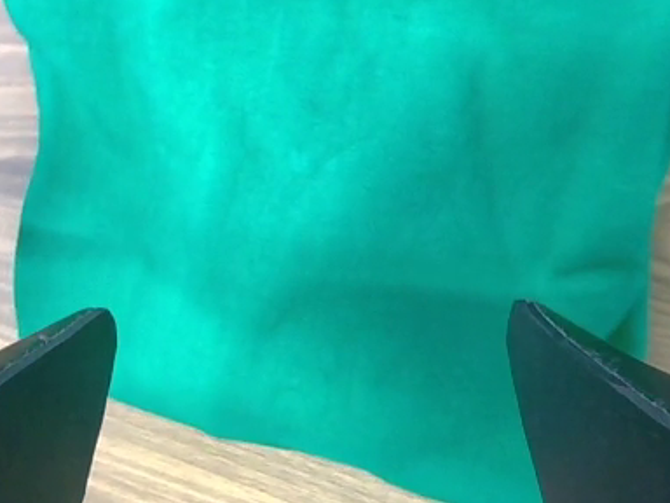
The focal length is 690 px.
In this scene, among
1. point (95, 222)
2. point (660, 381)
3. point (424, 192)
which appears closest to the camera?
point (660, 381)

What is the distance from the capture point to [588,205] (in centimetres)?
17.5

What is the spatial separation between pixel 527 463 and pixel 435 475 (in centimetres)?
2.9

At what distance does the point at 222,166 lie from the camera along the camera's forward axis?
0.223 m

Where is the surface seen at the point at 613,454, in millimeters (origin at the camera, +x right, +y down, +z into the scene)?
(39, 28, 96)

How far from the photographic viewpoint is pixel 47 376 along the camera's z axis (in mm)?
115

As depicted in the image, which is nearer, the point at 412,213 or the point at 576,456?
the point at 576,456

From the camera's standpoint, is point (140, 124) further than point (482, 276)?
Yes

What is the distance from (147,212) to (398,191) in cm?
9.8

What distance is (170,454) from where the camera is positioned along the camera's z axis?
11.65 inches

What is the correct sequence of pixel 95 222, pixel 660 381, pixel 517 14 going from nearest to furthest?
pixel 660 381 < pixel 517 14 < pixel 95 222

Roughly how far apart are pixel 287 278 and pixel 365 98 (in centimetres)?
6.2

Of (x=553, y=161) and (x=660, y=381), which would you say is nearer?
(x=660, y=381)

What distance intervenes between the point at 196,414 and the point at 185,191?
3.12 inches

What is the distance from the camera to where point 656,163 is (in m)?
0.166

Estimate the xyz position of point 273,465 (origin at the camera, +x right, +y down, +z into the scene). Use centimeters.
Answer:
(-2.4, 8.2, 26.7)

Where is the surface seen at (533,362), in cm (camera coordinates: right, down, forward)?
(3.8, 2.1, 13.4)

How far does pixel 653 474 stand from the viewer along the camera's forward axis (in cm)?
8.3

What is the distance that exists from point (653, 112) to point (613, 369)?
0.285ft

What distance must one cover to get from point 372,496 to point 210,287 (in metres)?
0.093

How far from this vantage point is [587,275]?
180 mm

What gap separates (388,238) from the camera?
7.95 inches

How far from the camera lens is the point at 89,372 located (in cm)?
13.4
